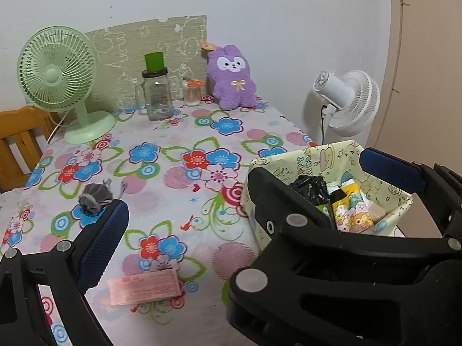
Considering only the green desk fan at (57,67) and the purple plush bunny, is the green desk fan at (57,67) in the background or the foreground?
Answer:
The foreground.
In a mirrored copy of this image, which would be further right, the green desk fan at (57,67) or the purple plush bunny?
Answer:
The green desk fan.
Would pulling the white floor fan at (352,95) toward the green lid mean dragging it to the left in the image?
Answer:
Yes.
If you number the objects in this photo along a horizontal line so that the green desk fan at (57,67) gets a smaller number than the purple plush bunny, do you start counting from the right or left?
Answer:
Left.
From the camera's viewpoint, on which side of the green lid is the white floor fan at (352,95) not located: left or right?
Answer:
Left.
